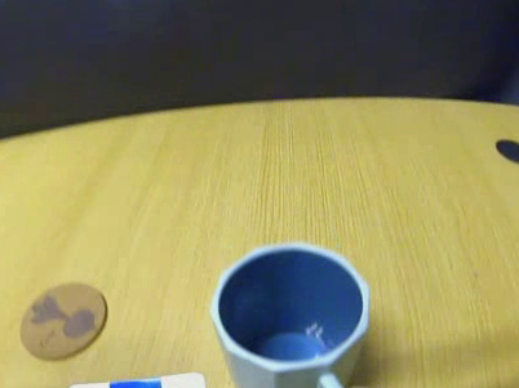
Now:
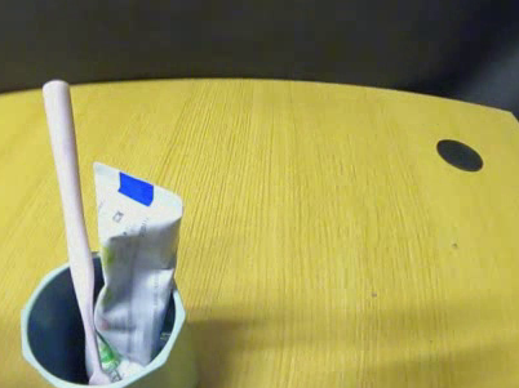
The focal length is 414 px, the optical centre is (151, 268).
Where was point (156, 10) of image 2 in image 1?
[228, 36]
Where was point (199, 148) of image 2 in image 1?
[291, 163]
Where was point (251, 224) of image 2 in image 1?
[359, 226]
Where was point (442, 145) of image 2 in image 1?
[499, 144]
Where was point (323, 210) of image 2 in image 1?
[416, 209]
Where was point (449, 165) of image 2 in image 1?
[510, 162]
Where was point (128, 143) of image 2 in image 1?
[221, 163]
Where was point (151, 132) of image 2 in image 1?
[240, 152]
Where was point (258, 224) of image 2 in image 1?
[365, 225]
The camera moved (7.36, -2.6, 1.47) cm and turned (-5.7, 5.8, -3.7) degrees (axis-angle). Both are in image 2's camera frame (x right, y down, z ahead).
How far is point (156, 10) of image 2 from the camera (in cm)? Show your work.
In image 1: (228, 36)
Lens distortion: too large to triangulate
Depth ≈ 42.6 cm
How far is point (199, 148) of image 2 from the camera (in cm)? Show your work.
In image 1: (291, 163)
Lens distortion: too large to triangulate
Depth ≈ 42.6 cm
